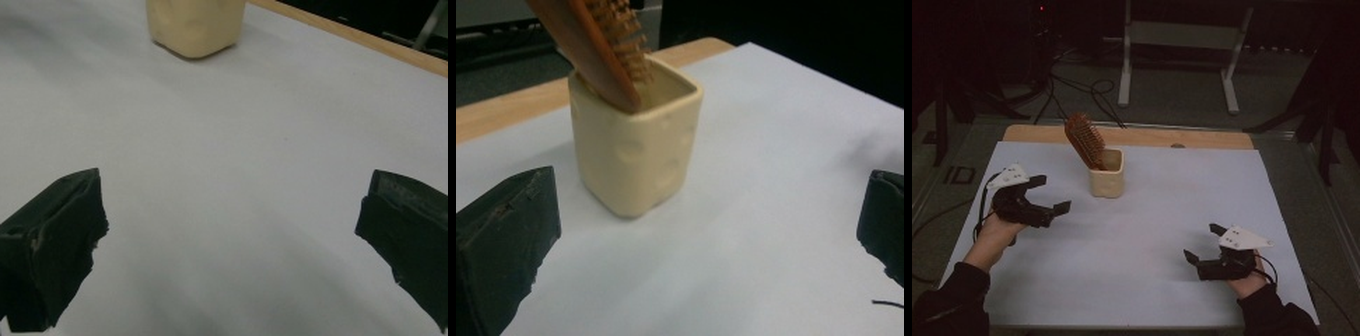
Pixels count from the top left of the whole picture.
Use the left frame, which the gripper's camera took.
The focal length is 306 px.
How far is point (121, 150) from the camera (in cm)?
22.3
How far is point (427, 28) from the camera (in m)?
1.328
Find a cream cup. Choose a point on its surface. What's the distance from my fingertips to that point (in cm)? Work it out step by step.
Where the fingertips would meet: at (225, 185), depth ~ 11.2 cm
Cream cup: at (196, 25), depth ~ 28.5 cm
Forward = object depth - fingertip depth = 28.5 - 11.2 = 17.3 cm
Right of the fingertips ~ -1.3 cm
Down from the fingertips ~ -14.0 cm
Total distance = sqrt(forward**2 + right**2 + down**2) = sqrt(17.3**2 + (-1.3)**2 + (-14.0)**2) = 22.3 cm
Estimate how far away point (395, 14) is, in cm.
144.1
